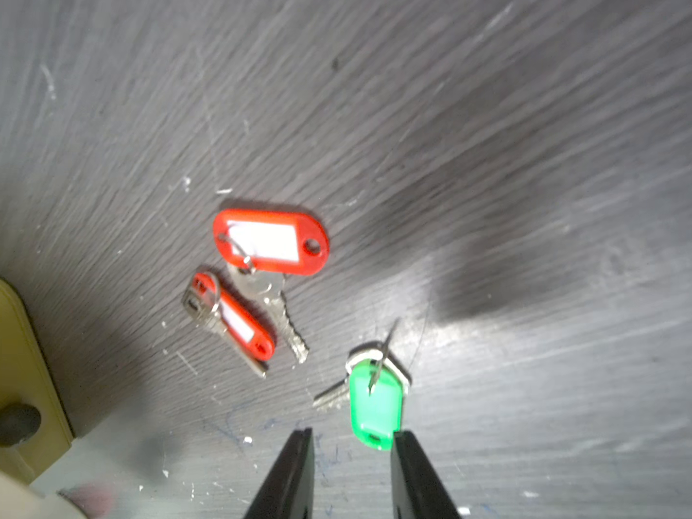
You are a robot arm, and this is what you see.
nearer the camera, the spot at pixel (71, 210) or the spot at pixel (442, 228):
the spot at pixel (442, 228)
nearer the camera, the spot at pixel (448, 490) or the spot at pixel (262, 219):
the spot at pixel (262, 219)
nearer the camera, the spot at pixel (265, 365) or the spot at pixel (244, 136):
the spot at pixel (244, 136)
the spot at pixel (545, 204) camera range:
0.08 m
line length the spot at pixel (71, 210) to the spot at pixel (442, 228):
0.19 m
